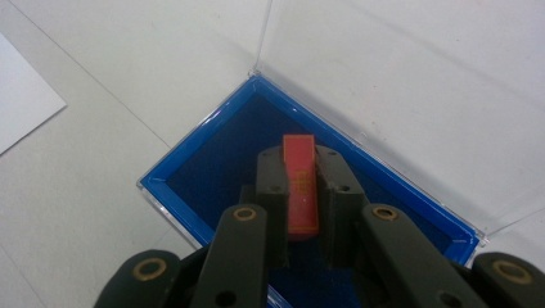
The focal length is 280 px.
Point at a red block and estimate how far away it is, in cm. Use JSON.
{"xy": [300, 186], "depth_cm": 9.3}
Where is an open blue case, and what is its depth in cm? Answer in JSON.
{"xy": [212, 159], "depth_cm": 13.7}
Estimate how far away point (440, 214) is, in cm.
12.1
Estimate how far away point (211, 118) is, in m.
0.143
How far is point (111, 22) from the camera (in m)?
0.193
